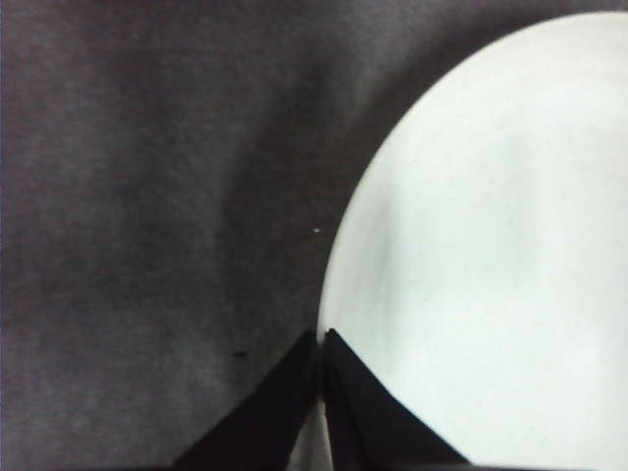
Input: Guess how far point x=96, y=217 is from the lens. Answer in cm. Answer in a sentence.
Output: The depth of point x=96, y=217 is 13.6cm.
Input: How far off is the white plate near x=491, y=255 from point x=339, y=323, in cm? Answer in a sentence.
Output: Between point x=339, y=323 and the white plate near x=491, y=255, the distance is 6.3cm.
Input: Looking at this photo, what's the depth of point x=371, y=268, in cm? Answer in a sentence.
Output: The range from the camera to point x=371, y=268 is 14.5cm.
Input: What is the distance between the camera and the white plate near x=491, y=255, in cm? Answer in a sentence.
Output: Seen from the camera, the white plate near x=491, y=255 lies at a depth of 15.7cm.
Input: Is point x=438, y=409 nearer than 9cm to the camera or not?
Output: no
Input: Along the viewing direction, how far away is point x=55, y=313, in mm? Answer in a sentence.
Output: The estimated depth of point x=55, y=313 from the camera is 134mm.
